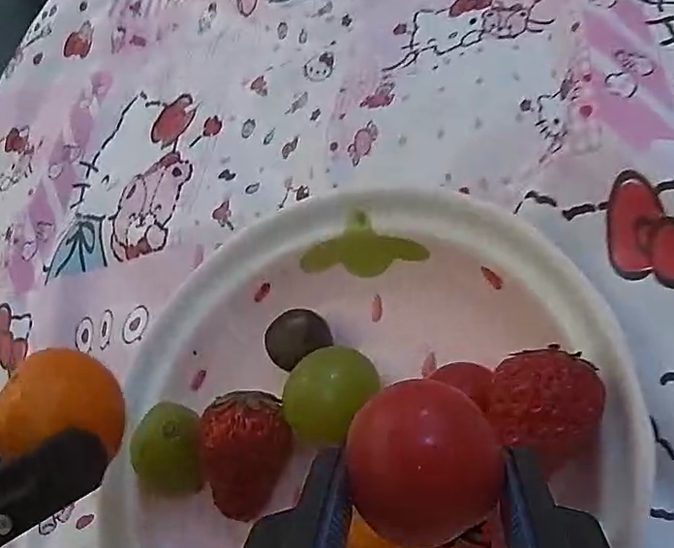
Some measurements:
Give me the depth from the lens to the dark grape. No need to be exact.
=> 21 centimetres.
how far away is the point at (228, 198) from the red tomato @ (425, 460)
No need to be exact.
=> 19 centimetres.
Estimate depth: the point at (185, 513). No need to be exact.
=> 22 centimetres.
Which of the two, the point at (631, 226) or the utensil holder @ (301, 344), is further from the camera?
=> Not in the image.
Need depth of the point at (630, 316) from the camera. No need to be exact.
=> 16 centimetres.
